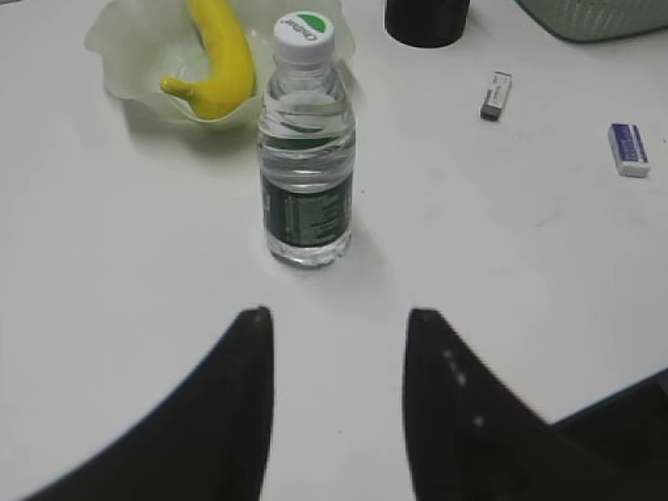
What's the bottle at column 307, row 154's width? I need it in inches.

2.1

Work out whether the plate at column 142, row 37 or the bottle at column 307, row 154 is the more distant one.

plate

